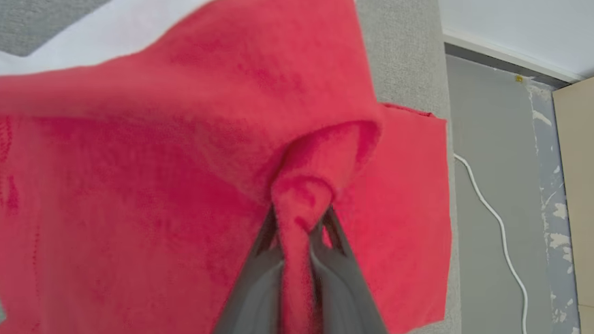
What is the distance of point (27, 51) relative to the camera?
0.591 feet

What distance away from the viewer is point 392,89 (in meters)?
0.290

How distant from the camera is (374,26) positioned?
29.7 centimetres

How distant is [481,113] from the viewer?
881 millimetres

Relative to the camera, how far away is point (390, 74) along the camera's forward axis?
0.965 ft
